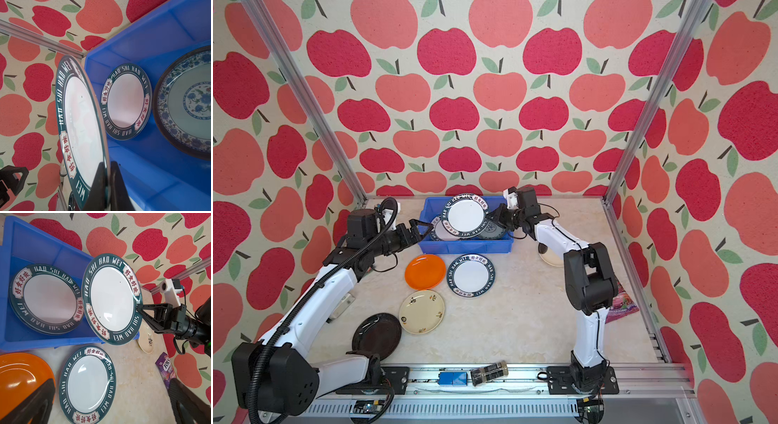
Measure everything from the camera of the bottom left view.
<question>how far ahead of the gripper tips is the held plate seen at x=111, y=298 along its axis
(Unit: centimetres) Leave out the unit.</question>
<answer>18.6</answer>
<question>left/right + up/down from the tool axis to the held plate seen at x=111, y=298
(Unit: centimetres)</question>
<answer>right by 0.1, then up by 0.3</answer>
